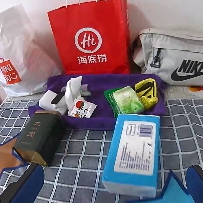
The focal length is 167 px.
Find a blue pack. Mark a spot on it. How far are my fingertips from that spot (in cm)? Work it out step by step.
Where the fingertips would meet: pixel (116, 163), depth: about 12.9 cm
Blue pack: pixel (133, 152), depth: about 28.3 cm
Forward = object depth - fingertip depth = 28.3 - 12.9 = 15.4 cm
Right of the fingertips: about 3.1 cm
Down from the fingertips: about 2.5 cm
Total distance = sqrt(forward^2 + right^2 + down^2) = sqrt(15.4^2 + 3.1^2 + 2.5^2) = 15.9 cm
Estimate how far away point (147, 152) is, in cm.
28.1
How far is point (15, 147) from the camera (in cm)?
31.1
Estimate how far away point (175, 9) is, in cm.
46.7
